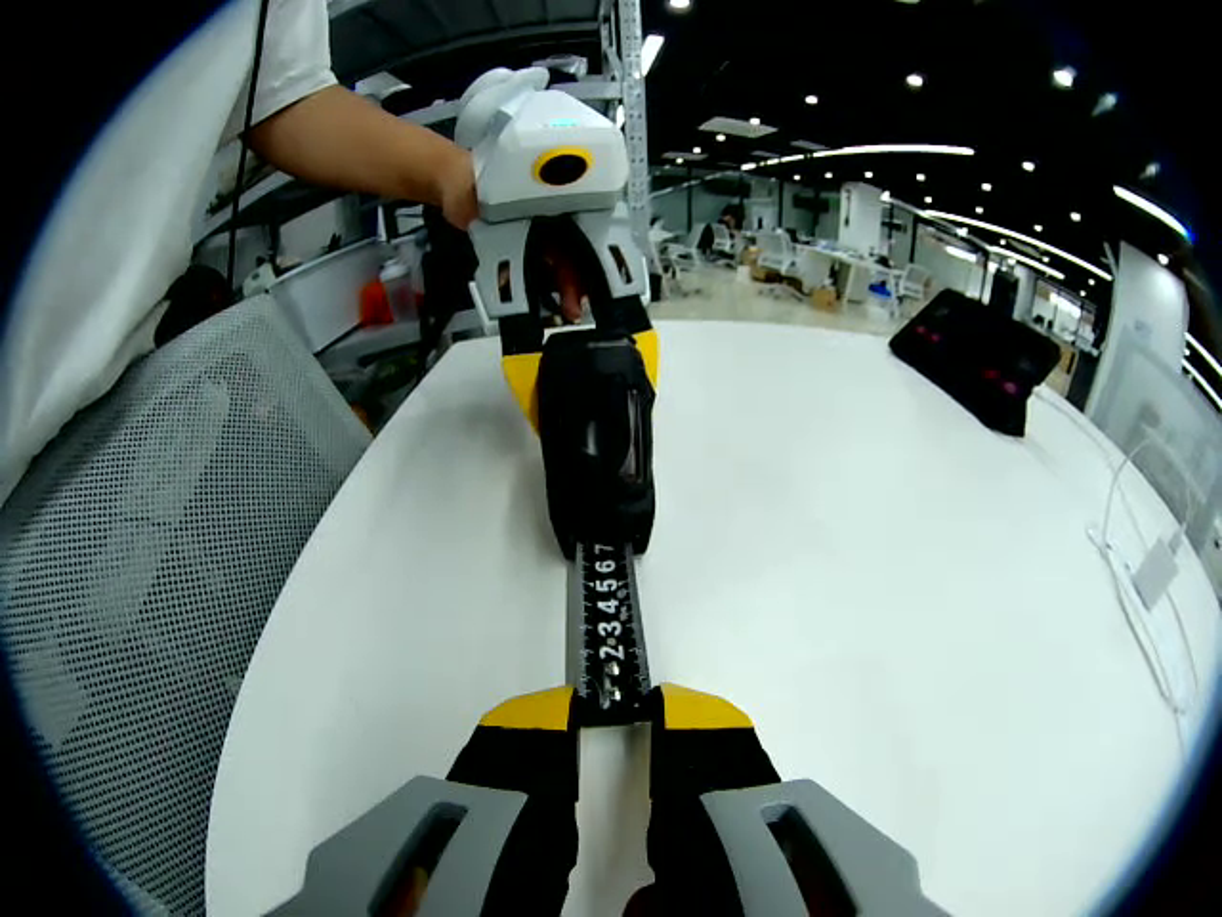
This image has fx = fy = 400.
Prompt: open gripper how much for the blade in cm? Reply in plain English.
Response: 2.4 centimetres

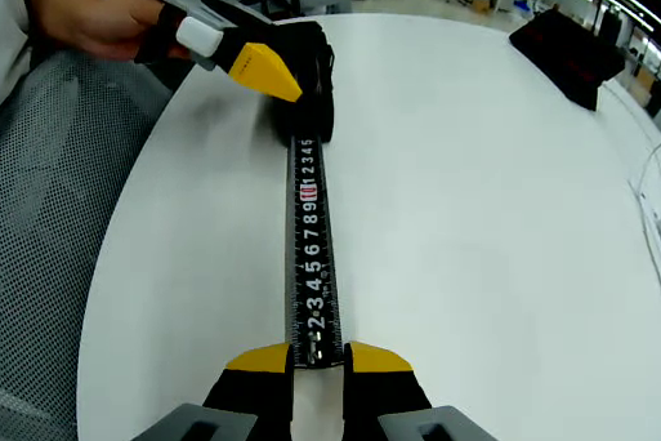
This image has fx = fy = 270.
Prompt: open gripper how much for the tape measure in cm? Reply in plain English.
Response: 2.3 centimetres

